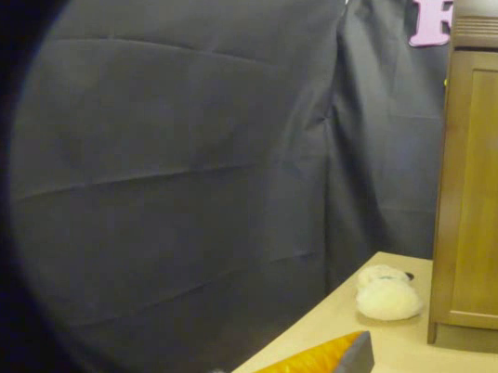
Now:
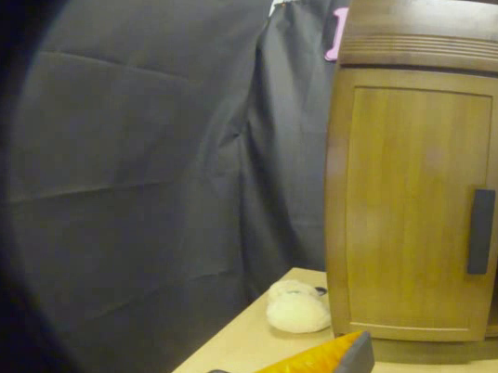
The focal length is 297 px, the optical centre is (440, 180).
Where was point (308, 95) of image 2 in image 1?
[397, 81]
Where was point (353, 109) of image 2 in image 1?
[472, 92]
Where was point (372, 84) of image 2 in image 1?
[490, 68]
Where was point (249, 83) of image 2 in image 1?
[333, 69]
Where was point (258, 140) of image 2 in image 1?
[345, 124]
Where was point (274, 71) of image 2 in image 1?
[359, 58]
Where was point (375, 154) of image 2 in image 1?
[496, 138]
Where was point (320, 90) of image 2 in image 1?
[407, 75]
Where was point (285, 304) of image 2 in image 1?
[377, 290]
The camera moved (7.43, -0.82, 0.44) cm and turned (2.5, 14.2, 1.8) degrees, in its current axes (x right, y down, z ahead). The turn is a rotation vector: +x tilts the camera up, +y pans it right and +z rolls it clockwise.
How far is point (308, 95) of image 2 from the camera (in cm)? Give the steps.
In image 1: (397, 81)
Lens distortion: too large to triangulate
Depth: about 118.3 cm
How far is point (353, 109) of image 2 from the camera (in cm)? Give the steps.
In image 1: (472, 92)
Lens distortion: too large to triangulate
Depth: about 45.5 cm
